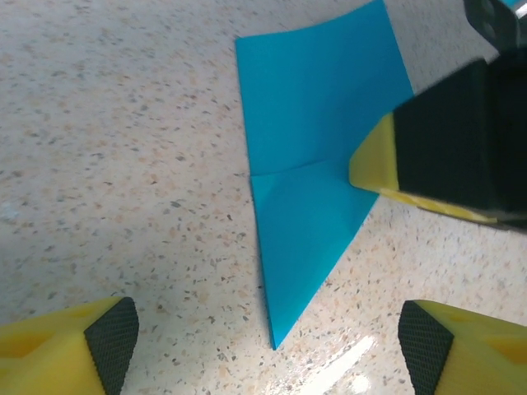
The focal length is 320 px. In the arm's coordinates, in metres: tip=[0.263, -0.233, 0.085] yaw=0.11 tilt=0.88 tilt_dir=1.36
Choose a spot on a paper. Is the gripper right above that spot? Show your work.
Paper: pixel (319, 84)
Going straight down, the gripper lands at: (215, 313)
Offset right in the image ≈ 0.062 m
Offset up in the image ≈ 0.149 m
Image right, in the arm's axes = (cos(yaw), sin(yaw)) = (cos(0.11), sin(0.11)) = (0.994, 0.110)
Image up, in the arm's axes = (-sin(yaw), cos(yaw)) = (-0.110, 0.994)
Move = offset right × image right + offset up × image up = 0.062 × (0.994, 0.110) + 0.149 × (-0.110, 0.994) = (0.045, 0.155) m
Goal = tip + move = (0.263, -0.233) + (0.045, 0.155) = (0.308, -0.078) m
Length of the move = √(0.045² + 0.155²) = 0.161 m
Lined up (within 0.02 m)? 0.161 ≥ 0.02, so no
